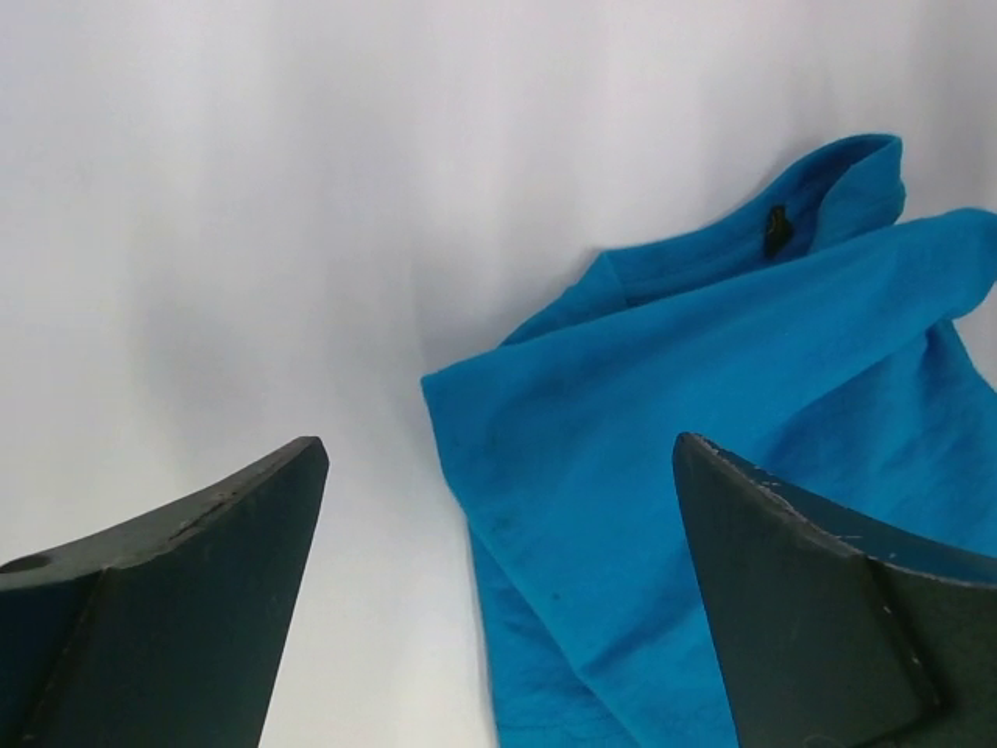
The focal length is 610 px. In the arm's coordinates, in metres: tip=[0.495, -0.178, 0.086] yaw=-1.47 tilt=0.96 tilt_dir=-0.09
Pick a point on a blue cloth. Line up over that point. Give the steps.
Blue cloth: at (815, 357)
Going straight down, the gripper lands at: (454, 439)
Gap right in the picture: about 0.113 m
Gap up in the picture: about 0.026 m
Picture right, in the arm's axes = (cos(yaw), sin(yaw)) = (cos(-1.47), sin(-1.47)) = (0.101, -0.995)
Picture up, in the arm's axes = (-sin(yaw), cos(yaw)) = (0.995, 0.101)
Move = gap right * picture right + gap up * picture up = 0.113 * (0.101, -0.995) + 0.026 * (0.995, 0.101) = (0.037, -0.110) m
Target = tip + move = (0.495, -0.178) + (0.037, -0.110) = (0.532, -0.288) m
Distance to move = sqrt(0.037^2 + (-0.110)^2) = 0.116 m
Lined up to begin with (within 0.02 m)? 0.116 >= 0.02, so no
